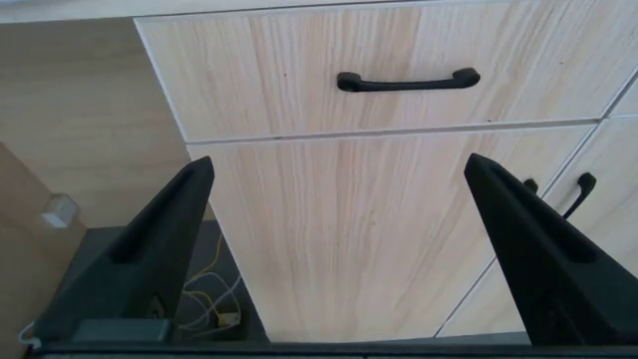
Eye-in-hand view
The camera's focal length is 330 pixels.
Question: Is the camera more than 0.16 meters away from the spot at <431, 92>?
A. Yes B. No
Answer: A. Yes

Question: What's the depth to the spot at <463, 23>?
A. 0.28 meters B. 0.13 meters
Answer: A. 0.28 meters

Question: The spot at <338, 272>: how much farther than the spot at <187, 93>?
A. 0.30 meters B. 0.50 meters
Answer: A. 0.30 meters

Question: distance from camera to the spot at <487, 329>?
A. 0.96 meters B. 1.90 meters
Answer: A. 0.96 meters

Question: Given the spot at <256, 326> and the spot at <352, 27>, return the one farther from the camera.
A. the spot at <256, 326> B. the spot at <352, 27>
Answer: A. the spot at <256, 326>

